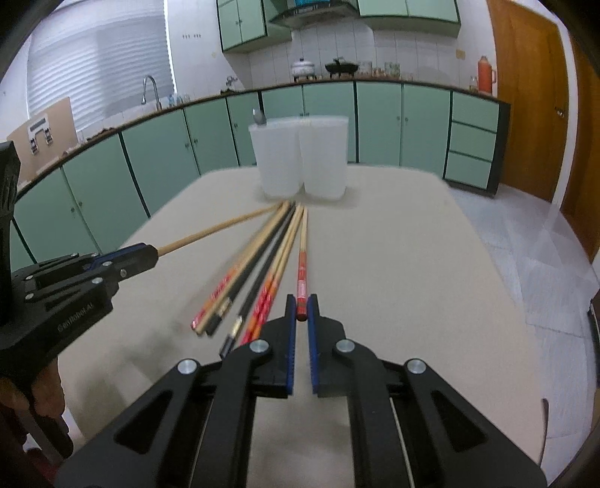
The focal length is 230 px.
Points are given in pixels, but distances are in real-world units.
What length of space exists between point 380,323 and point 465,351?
0.272 feet

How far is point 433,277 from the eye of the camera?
0.208 m

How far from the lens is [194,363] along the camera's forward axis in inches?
2.58

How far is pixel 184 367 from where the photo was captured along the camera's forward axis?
0.207 feet

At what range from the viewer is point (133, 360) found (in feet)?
0.518

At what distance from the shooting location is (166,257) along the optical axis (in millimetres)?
283

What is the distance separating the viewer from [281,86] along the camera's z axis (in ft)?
5.531

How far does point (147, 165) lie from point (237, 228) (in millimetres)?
1349

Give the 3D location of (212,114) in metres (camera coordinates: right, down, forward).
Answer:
(-0.685, -1.010, 1.474)

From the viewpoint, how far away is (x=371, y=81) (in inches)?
51.94

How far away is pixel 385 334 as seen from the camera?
0.555 ft

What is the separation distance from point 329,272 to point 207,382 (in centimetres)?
18.1

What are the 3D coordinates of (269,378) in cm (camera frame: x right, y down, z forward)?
(-1.0, 4.4, 6.7)

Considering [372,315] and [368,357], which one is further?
[372,315]

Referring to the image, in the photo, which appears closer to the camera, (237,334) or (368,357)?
(368,357)

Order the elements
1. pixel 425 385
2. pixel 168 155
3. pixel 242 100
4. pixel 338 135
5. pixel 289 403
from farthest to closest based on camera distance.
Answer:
pixel 242 100
pixel 168 155
pixel 338 135
pixel 289 403
pixel 425 385

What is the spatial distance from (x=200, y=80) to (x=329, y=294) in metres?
2.497
